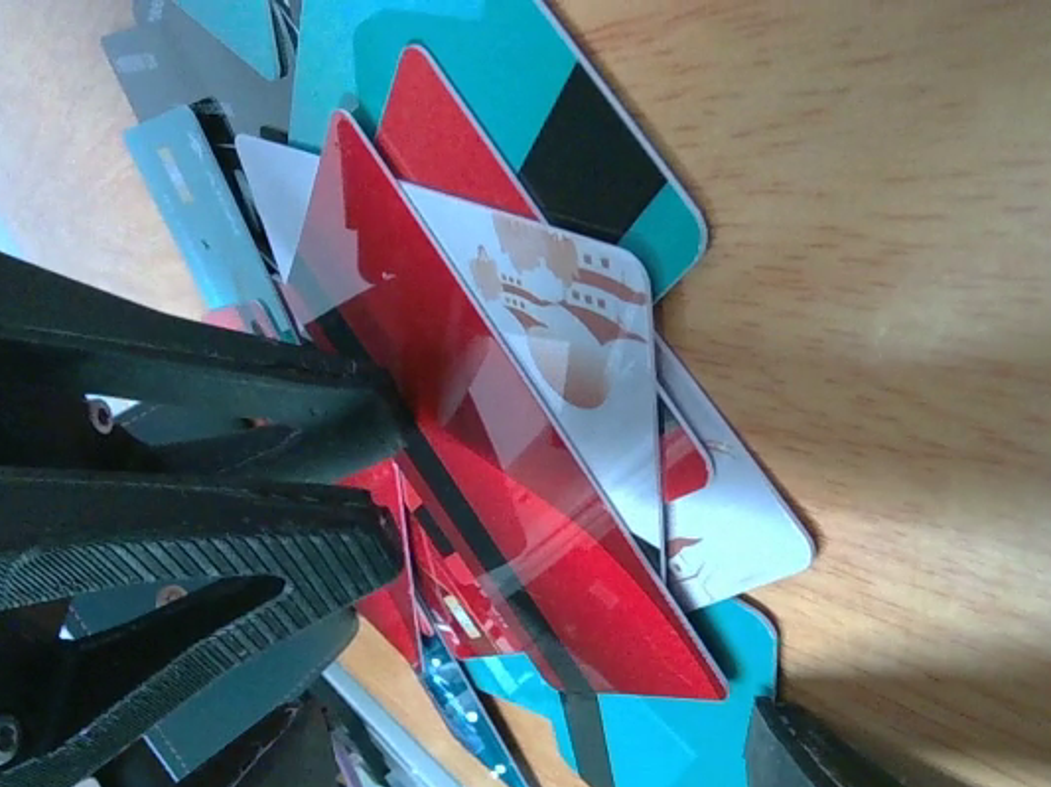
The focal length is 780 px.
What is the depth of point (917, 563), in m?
0.06
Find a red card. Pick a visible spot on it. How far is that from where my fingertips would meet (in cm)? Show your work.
Where the fingertips would meet: pixel (539, 742), depth ≈ 9.5 cm
Red card: pixel (576, 596), depth ≈ 11.4 cm
Ahead = object depth - fingertip depth = 11.4 - 9.5 = 1.9 cm
Right of the fingertips ≈ 0.6 cm
Down from the fingertips ≈ -1.5 cm
Straight-line distance = sqrt(ahead^2 + right^2 + down^2) = sqrt(1.9^2 + 0.6^2 + (-1.5)^2) = 2.5 cm
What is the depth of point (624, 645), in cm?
11.0
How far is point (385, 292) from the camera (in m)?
0.11
